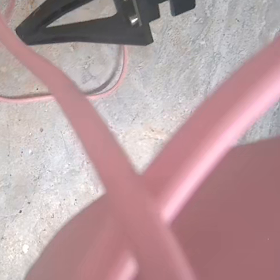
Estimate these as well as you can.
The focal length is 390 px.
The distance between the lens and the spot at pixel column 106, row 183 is 77mm.
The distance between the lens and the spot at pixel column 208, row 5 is 446mm.
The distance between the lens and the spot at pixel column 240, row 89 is 74mm.
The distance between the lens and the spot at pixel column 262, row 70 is 75mm.
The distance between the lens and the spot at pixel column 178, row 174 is 73mm.
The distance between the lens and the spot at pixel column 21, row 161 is 379mm.
